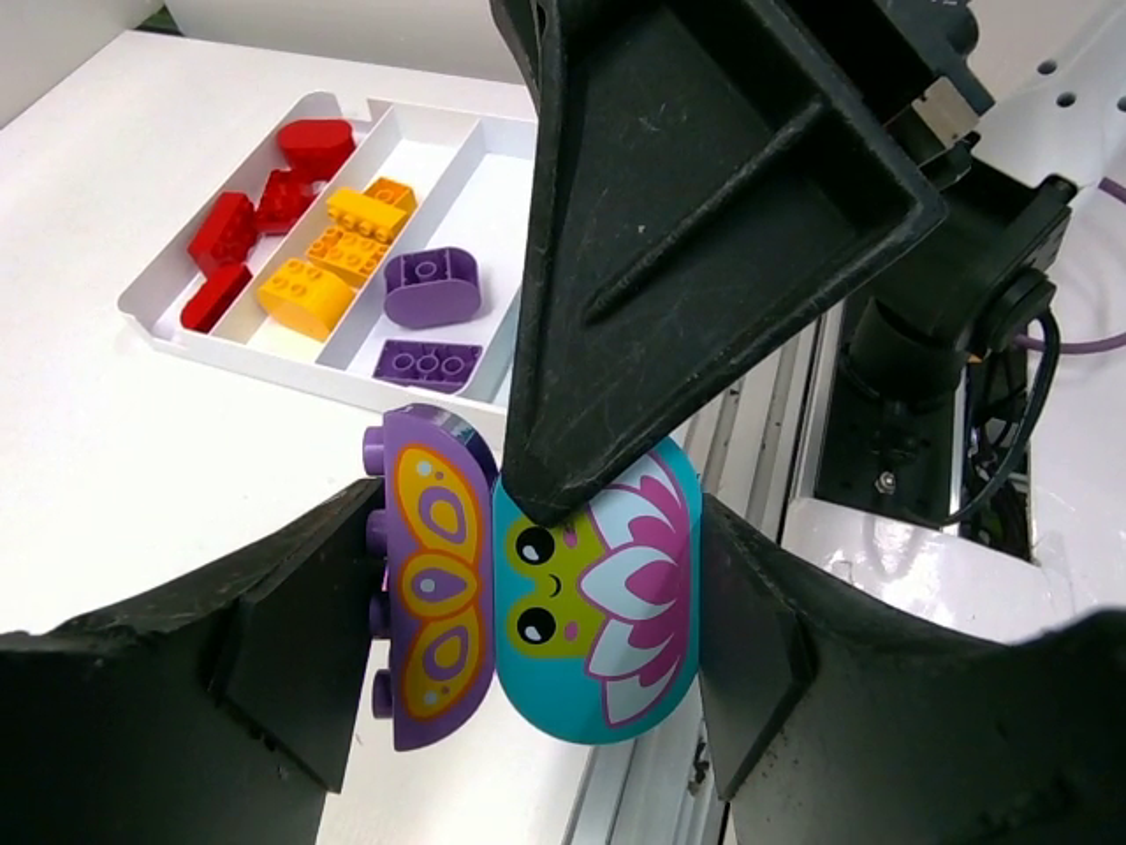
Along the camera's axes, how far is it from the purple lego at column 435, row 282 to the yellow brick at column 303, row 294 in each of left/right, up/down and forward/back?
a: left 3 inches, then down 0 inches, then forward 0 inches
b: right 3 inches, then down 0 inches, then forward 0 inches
a
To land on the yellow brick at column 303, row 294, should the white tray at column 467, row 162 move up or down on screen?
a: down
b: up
a
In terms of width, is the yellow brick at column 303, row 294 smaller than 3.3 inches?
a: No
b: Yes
b
